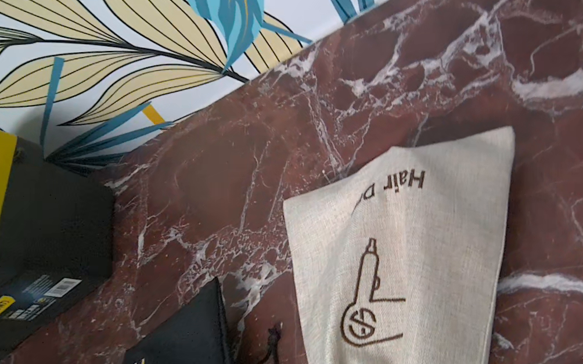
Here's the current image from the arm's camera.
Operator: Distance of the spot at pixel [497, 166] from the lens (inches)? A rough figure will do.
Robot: 10 inches
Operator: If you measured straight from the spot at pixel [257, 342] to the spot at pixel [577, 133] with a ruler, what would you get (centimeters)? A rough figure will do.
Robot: 33 centimeters
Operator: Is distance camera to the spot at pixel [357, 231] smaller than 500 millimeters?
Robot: yes
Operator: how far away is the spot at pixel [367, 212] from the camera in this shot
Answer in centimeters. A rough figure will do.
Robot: 27 centimeters
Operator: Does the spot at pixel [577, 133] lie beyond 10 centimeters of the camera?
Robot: yes
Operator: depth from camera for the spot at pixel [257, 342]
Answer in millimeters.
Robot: 391 millimeters
